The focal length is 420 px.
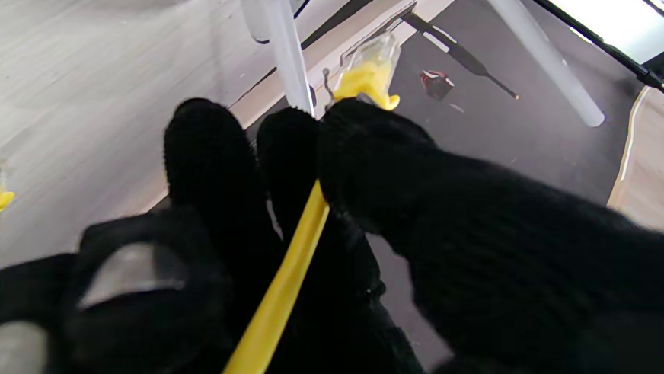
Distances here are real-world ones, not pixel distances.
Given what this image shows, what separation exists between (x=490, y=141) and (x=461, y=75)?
137 millimetres

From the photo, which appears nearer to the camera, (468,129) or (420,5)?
(468,129)

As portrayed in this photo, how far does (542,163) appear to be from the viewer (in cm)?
73.3

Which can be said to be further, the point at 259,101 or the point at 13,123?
the point at 259,101

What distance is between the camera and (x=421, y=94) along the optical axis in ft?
2.318

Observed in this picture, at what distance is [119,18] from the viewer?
21.7 cm

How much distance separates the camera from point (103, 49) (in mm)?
224

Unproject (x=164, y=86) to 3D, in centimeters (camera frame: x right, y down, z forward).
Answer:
(-13.8, -8.3, 32.6)

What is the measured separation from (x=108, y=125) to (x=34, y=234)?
0.388 feet

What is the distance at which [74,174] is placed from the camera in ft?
0.996

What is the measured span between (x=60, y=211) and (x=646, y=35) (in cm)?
164.5

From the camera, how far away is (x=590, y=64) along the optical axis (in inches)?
35.66

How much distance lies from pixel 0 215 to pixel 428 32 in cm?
72.8

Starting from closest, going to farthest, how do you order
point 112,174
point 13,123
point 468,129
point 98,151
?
point 13,123, point 98,151, point 112,174, point 468,129

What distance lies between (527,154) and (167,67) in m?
0.620

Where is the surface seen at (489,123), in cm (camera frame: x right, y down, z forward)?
(26.5, -11.0, 73.1)

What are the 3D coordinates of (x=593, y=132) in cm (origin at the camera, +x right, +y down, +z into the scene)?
(48.0, -10.2, 81.1)

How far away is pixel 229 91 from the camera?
19.13 inches

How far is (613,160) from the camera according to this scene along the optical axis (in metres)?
0.794

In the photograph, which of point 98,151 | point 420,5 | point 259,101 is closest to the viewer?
point 98,151

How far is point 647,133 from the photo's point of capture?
86.4 cm

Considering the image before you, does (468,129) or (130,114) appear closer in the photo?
(130,114)

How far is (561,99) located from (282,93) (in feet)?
1.816
